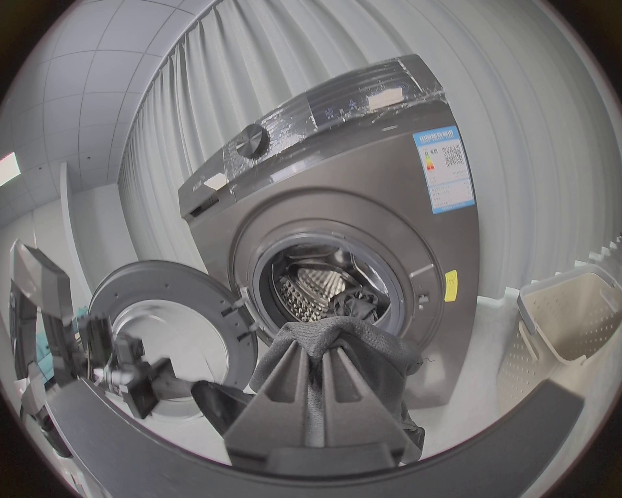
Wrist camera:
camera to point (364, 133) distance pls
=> 19.5 centimeters
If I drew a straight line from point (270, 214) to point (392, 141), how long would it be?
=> 22.8 centimeters
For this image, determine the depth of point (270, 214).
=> 29.8 centimeters
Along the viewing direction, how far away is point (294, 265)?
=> 68.3 centimeters
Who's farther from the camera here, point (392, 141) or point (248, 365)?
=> point (248, 365)
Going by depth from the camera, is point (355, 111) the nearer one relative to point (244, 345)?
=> yes
